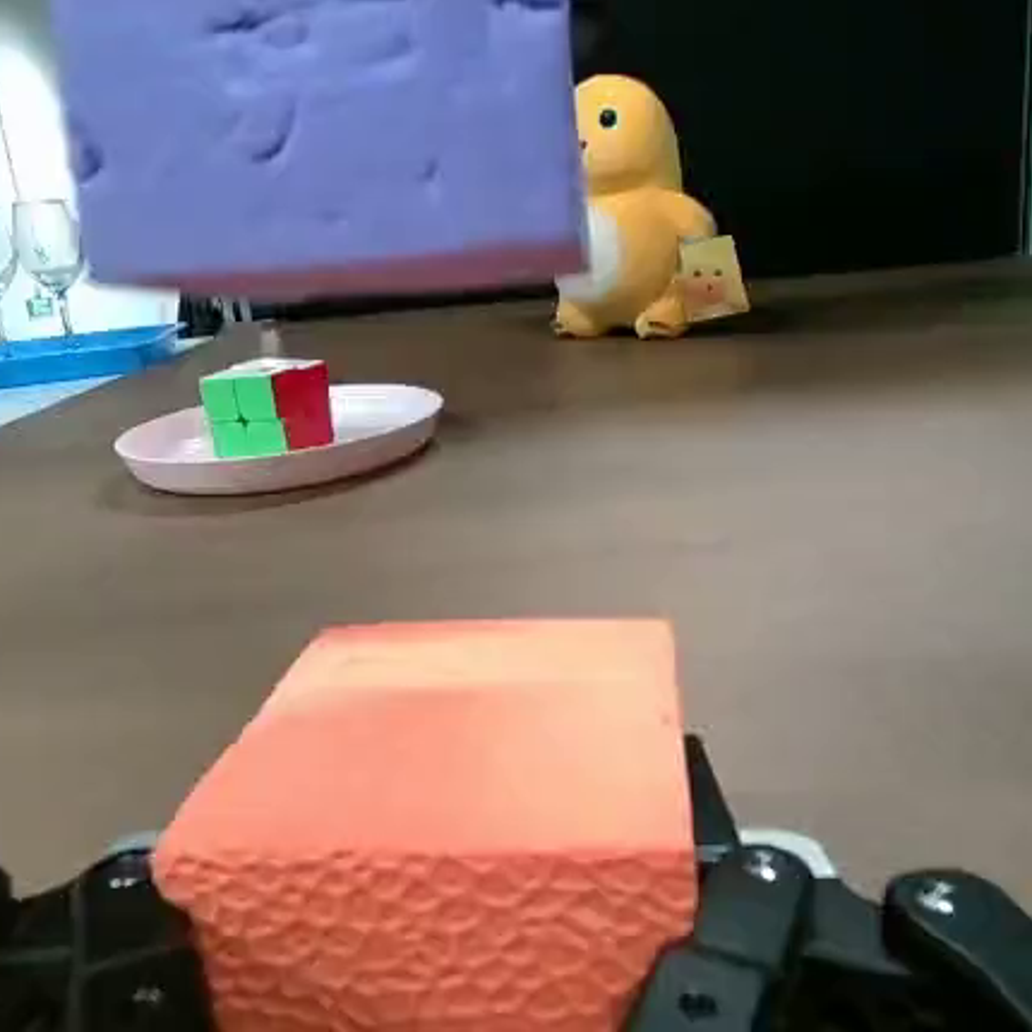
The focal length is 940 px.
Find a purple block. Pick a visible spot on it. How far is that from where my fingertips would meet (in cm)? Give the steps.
Where the fingertips would meet: at (494, 771), depth ≈ 15.6 cm
Purple block: at (310, 87), depth ≈ 8.6 cm
Ahead = object depth - fingertip depth = 8.6 - 15.6 = -7.0 cm
Right of the fingertips ≈ -1.3 cm
Down from the fingertips ≈ -8.6 cm
Total distance = sqrt(ahead^2 + right^2 + down^2) = sqrt((-7.0)^2 + (-1.3)^2 + (-8.6)^2) = 11.2 cm
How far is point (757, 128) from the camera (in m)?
1.27
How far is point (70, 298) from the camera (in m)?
1.19
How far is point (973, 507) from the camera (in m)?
0.36
